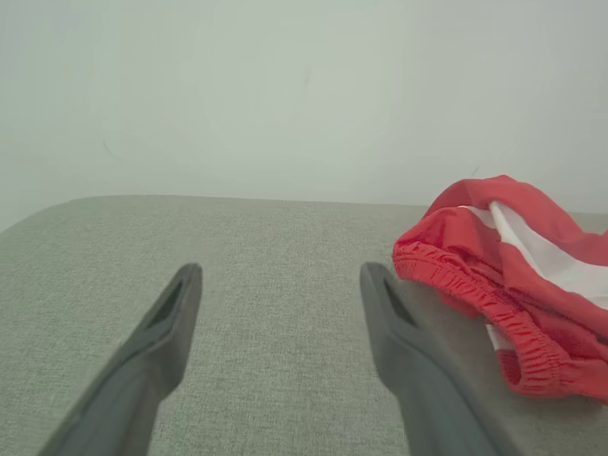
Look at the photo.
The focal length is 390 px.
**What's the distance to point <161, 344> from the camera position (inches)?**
about 3.0 inches

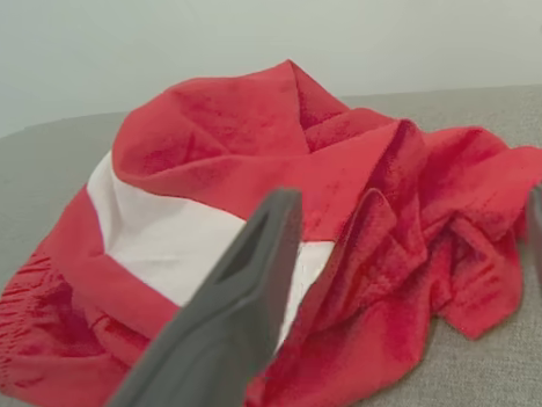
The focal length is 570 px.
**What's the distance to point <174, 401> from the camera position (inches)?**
about 2.9 inches

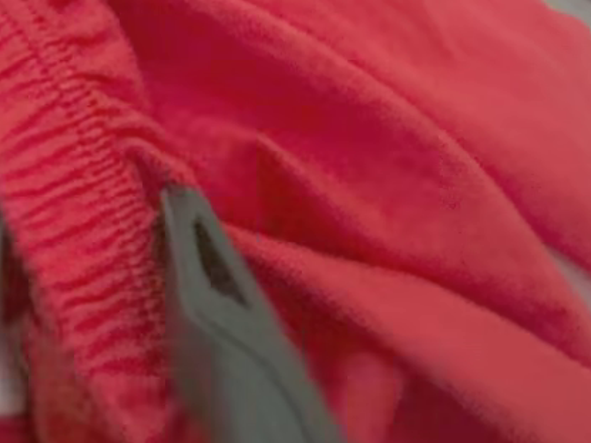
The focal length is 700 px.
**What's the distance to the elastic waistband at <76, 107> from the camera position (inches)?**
about 3.9 inches

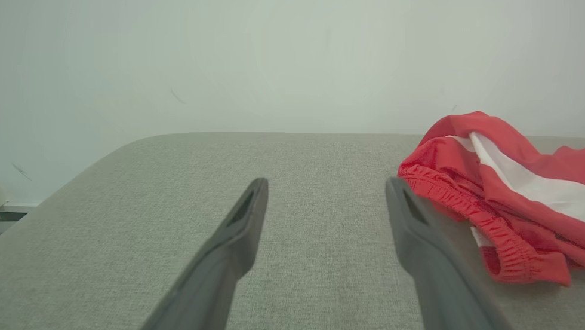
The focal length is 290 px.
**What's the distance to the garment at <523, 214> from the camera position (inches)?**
about 7.3 inches

